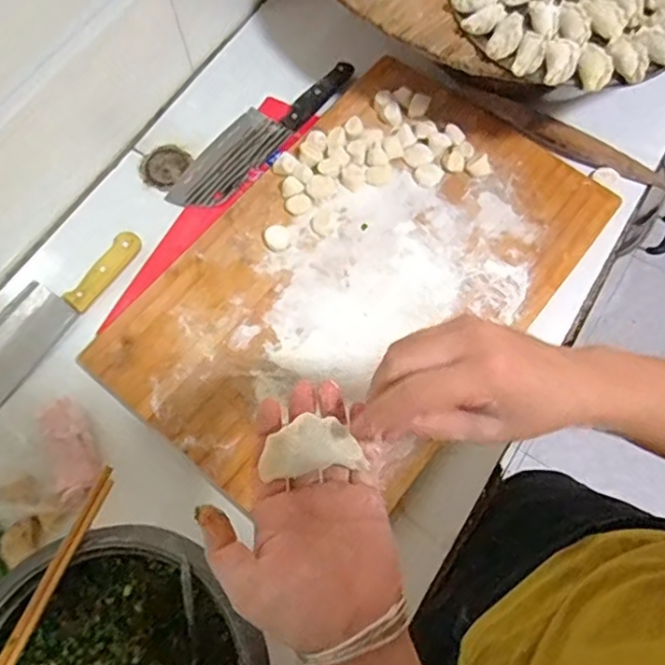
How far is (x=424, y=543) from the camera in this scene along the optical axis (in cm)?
62.7

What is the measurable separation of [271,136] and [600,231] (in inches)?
17.13

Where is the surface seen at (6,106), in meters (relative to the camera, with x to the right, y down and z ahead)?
(-0.380, -0.262, 0.690)

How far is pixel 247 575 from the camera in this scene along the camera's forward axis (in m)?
0.30

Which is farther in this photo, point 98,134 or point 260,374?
point 98,134

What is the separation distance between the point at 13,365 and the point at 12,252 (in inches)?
6.18

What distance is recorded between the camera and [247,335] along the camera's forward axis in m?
0.67

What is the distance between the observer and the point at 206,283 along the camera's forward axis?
2.277 feet

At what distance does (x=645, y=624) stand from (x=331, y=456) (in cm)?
21.7

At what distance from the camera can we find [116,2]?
0.70 m

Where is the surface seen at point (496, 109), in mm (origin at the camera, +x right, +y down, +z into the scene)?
(213, -290, 772)

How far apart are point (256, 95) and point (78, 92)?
0.757 ft

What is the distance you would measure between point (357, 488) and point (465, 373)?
3.99 inches

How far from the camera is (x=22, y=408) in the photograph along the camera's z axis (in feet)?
2.13

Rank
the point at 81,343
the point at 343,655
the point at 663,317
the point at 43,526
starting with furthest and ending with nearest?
the point at 663,317
the point at 81,343
the point at 43,526
the point at 343,655

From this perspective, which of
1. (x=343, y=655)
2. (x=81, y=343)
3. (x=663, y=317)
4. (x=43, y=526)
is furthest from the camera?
(x=663, y=317)

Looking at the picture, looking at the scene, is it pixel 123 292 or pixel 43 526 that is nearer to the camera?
pixel 43 526

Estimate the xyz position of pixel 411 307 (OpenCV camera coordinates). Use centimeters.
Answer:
(9.2, -2.9, 68.8)

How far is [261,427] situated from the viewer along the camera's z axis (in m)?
0.35

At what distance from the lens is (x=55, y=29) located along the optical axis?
0.68 metres

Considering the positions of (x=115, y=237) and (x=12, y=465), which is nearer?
(x=12, y=465)

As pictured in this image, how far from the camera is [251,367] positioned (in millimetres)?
659

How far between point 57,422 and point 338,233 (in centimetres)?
38.1
